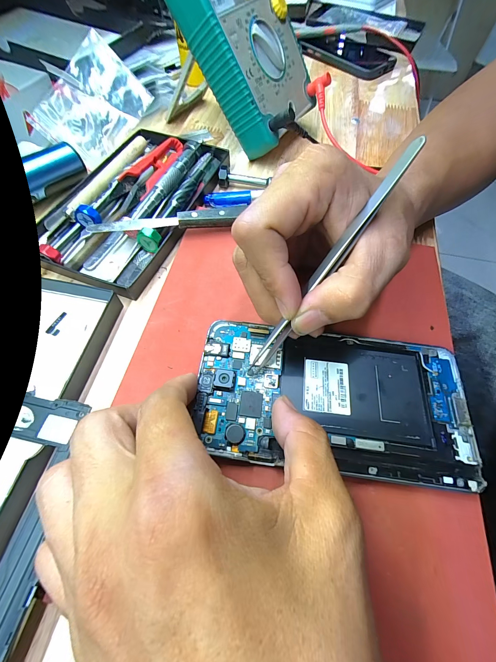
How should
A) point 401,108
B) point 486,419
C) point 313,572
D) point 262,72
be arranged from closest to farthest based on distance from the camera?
point 313,572 < point 262,72 < point 486,419 < point 401,108

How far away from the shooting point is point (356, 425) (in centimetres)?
14.7

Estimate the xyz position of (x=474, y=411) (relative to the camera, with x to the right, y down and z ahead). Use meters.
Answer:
(0.252, 0.089, 0.305)

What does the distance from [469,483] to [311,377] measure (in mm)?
89

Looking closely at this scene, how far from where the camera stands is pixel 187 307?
0.18 meters

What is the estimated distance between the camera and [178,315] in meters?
0.18

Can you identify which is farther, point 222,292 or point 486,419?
point 486,419

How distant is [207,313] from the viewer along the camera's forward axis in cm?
18.1

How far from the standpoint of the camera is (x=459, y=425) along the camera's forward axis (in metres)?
0.15

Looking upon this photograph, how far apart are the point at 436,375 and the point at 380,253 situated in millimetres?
86

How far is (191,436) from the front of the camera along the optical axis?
0.296 feet

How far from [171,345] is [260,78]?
9.32 inches

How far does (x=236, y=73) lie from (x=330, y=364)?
237 millimetres

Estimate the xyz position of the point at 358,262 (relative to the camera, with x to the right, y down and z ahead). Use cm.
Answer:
(4.9, -3.1, 12.2)

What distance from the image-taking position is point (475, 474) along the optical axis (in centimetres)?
13.5

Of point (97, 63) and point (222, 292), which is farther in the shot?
point (97, 63)

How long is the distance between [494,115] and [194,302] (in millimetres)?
269

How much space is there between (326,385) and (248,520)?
0.317 feet

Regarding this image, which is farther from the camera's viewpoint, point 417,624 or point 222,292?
point 222,292

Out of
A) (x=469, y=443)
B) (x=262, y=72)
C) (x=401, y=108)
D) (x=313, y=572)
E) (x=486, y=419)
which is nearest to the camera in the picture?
(x=313, y=572)

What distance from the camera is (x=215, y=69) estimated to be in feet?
0.73

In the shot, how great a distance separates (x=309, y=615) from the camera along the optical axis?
67mm

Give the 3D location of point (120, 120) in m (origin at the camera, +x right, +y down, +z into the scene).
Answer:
(-0.117, -0.194, 0.253)
